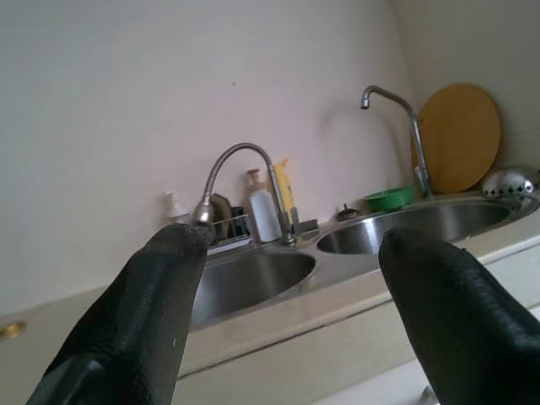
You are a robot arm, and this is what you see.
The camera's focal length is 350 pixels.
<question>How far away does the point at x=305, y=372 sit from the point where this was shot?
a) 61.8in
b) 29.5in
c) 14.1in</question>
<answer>c</answer>
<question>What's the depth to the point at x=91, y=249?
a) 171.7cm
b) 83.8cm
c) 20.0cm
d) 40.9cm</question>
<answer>b</answer>
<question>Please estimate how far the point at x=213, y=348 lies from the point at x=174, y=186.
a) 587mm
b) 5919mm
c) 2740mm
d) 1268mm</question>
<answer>a</answer>
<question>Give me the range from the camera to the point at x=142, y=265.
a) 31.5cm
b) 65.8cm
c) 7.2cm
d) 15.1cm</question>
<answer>c</answer>
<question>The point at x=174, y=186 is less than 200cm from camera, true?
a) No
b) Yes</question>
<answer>b</answer>
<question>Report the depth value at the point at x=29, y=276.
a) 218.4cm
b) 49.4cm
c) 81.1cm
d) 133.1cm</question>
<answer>c</answer>
